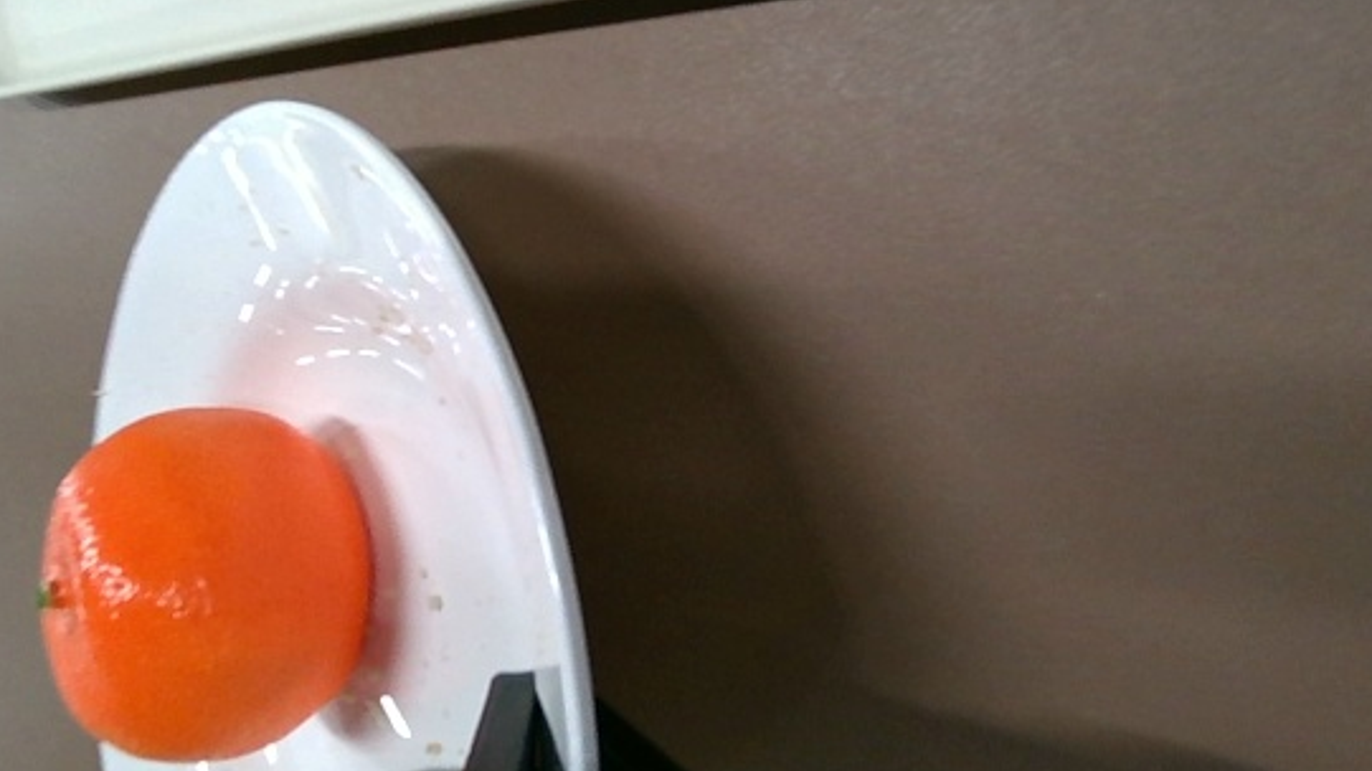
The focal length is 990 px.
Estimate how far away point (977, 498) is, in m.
0.159
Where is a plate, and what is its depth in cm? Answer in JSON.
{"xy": [300, 285], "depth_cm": 20.4}
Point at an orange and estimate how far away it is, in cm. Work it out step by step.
Position in the image: (204, 602)
Opposite edges: (205, 409), (205, 757)
Span in pixels = 757 − 409 = 348 px
True span ≈ 6.8 cm
Depth = focal length × true span / span in pixels = 990 × 6.8 / 348 = 19.3 cm
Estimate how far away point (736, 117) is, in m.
0.173
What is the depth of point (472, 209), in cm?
21.0
